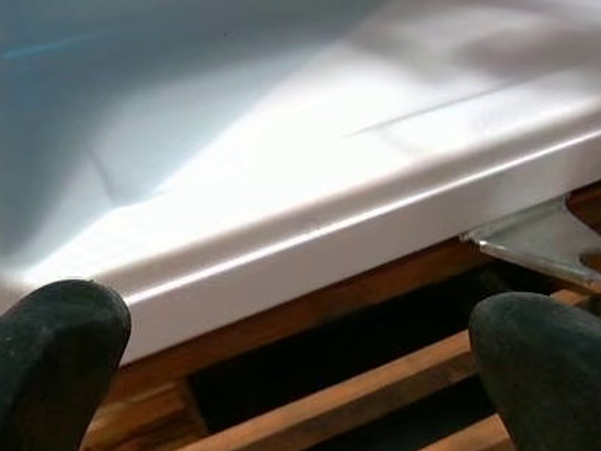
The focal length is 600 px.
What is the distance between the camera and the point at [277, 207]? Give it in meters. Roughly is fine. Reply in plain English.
The point at [277, 207] has a depth from the camera of 0.19 meters.
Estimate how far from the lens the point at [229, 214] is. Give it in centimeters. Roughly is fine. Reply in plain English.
Looking through the camera, the point at [229, 214] is about 18 centimeters away.
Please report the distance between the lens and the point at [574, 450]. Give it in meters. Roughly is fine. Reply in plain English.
The point at [574, 450] is at a depth of 0.08 meters.
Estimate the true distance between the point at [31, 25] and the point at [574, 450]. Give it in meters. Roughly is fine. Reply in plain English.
The estimated distance from the point at [574, 450] to the point at [31, 25] is 0.31 meters.
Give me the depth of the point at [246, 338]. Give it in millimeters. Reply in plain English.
The point at [246, 338] appears at a camera distance of 197 millimeters.
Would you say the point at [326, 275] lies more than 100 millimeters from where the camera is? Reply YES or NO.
YES
